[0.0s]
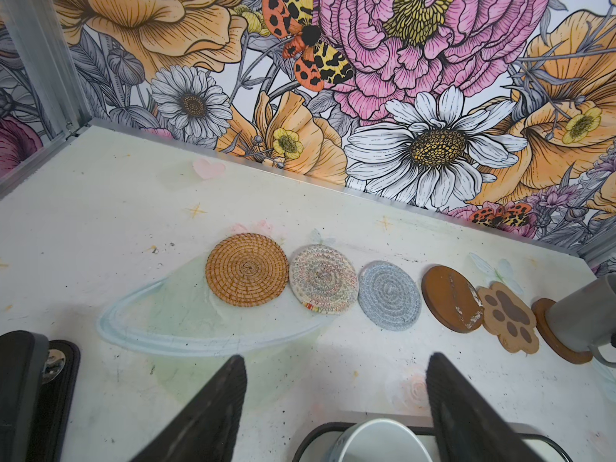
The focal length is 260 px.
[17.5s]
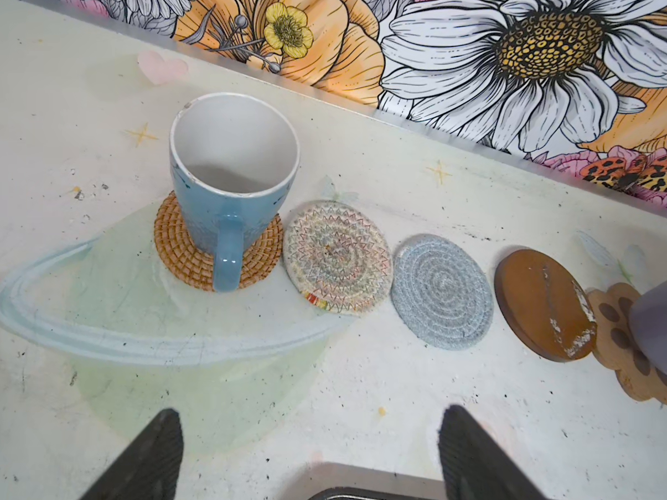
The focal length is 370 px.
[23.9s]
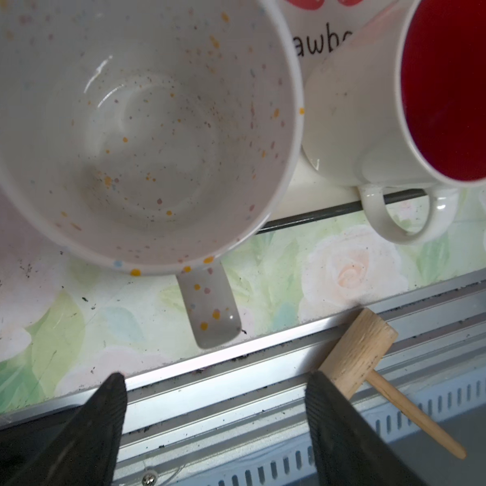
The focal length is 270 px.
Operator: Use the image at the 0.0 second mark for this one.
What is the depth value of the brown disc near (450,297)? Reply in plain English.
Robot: About 43.0 cm from the camera.
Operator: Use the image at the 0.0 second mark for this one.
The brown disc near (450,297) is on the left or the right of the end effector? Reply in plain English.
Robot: right
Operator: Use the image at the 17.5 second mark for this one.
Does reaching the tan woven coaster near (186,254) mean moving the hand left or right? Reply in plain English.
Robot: Looks like left.
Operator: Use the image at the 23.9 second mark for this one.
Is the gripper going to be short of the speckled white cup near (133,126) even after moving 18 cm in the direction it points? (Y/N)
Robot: N
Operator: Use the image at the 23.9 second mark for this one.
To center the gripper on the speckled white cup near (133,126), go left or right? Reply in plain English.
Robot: Should be left.
